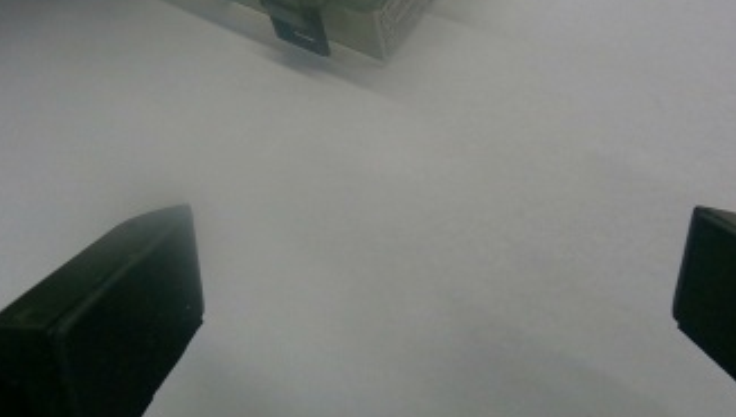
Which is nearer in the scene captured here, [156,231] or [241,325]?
[156,231]

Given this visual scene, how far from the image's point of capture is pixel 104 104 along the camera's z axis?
0.23 m

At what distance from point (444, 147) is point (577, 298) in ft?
0.24

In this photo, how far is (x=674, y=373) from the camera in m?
0.14

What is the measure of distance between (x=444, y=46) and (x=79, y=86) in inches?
6.95

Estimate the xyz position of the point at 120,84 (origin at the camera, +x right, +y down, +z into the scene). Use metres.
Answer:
(-0.118, -0.059, 0.236)

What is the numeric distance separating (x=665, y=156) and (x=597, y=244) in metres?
0.04

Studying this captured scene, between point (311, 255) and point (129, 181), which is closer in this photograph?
point (311, 255)

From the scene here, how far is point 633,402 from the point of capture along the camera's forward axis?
0.468 ft

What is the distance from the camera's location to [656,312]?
0.15 m

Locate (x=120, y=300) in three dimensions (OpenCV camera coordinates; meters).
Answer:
(-0.034, 0.013, 0.068)

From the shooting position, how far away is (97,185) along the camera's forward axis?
0.708 feet

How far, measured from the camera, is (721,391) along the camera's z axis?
5.47 inches

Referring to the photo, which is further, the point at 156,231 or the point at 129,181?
the point at 129,181

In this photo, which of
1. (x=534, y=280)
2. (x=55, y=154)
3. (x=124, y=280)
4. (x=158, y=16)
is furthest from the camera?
(x=158, y=16)

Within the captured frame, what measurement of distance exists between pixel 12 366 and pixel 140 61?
214 millimetres

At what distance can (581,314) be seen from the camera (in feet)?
0.51

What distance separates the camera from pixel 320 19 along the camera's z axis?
0.19 meters

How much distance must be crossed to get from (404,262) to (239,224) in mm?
67

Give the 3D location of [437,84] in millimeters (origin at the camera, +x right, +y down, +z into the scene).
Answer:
(29, -51, 199)

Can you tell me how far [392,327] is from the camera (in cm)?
16.6

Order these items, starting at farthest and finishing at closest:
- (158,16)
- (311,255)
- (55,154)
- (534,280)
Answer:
(158,16), (55,154), (311,255), (534,280)

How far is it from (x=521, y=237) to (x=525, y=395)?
5.1cm
